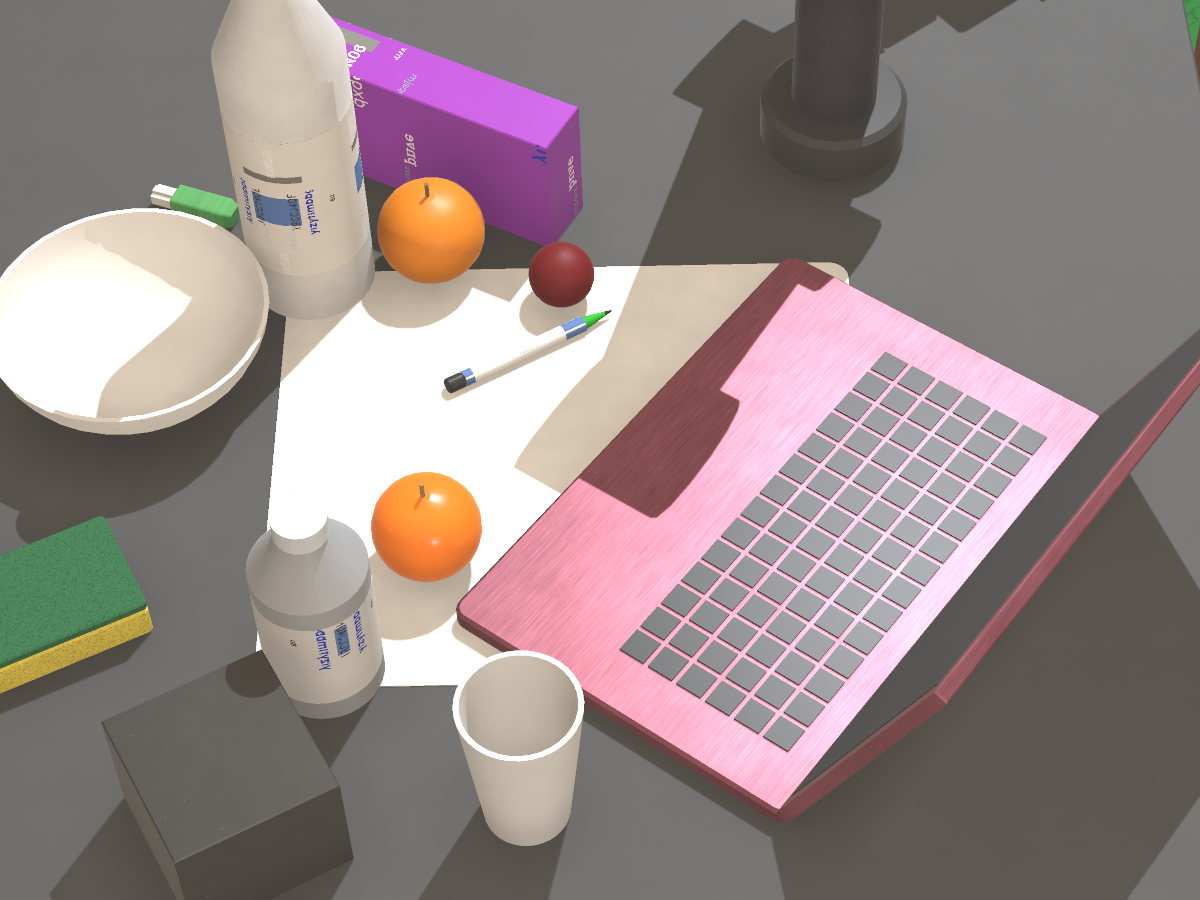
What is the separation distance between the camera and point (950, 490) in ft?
4.997

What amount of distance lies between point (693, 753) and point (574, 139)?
0.414 m

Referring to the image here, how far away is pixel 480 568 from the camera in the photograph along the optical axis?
151.3cm

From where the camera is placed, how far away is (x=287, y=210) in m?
1.558

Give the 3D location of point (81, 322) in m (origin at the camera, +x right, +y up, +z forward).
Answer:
(-0.314, 0.077, 1.627)

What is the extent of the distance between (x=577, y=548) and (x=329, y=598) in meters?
0.181

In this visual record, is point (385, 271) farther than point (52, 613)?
Yes

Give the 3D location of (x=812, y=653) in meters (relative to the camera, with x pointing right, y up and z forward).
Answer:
(0.115, -0.110, 1.456)

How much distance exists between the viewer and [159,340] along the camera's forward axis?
5.319ft

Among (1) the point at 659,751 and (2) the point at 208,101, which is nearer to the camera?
(1) the point at 659,751

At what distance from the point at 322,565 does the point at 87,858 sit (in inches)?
7.95

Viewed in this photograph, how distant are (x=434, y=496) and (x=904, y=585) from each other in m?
0.264

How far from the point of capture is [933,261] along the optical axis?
65.02 inches

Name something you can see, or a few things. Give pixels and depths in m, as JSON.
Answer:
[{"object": "bowl", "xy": [130, 320], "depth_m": 1.632}, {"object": "cup", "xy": [521, 723], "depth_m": 1.396}]

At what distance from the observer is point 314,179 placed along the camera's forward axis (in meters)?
1.543

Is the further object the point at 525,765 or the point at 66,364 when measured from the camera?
the point at 66,364

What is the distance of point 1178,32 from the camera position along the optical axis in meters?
1.774

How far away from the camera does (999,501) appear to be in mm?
1519
